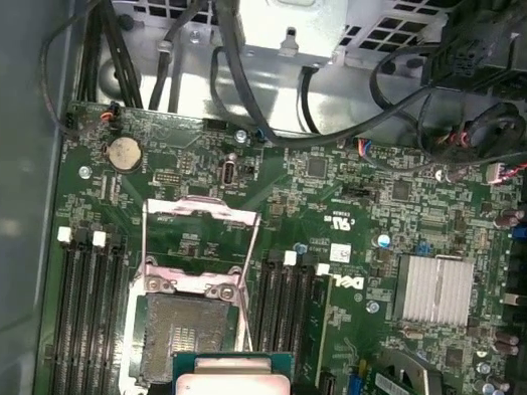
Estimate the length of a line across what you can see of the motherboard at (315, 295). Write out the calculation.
Real size ≈ 30.3 cm
Edge pixels: (48, 267), (501, 316)
Size in pixels = √((501 − 48)² + (316 − 267)²) = 456 px
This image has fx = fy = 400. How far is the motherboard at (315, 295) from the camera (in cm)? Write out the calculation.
Depth = focal length × real size ÷ size in pixels = 400 × 30.3 ÷ 456 = 26.6 cm
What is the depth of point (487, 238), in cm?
26.7
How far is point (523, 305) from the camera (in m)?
0.261
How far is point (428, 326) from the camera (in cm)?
26.6
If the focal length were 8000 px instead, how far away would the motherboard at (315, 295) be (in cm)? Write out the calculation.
Depth = focal length × real size ÷ size in pixels = 8000 × 30.3 ÷ 456 = 531.6 cm
